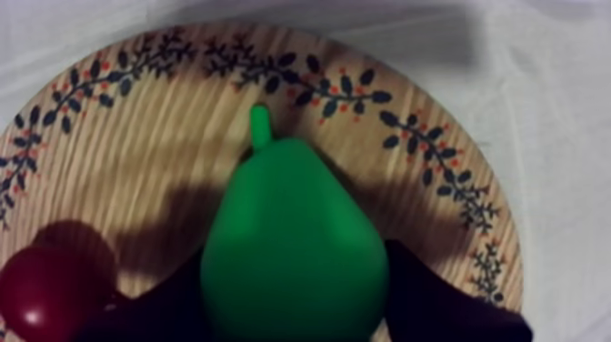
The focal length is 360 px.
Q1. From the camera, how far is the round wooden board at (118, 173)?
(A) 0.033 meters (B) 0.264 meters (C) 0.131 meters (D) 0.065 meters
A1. C

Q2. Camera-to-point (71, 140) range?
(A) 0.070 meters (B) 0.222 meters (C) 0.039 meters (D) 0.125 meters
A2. D

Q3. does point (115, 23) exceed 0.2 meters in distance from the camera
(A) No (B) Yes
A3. A

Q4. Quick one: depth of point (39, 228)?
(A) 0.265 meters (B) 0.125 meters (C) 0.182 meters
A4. B

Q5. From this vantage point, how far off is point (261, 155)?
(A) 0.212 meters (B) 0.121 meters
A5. B

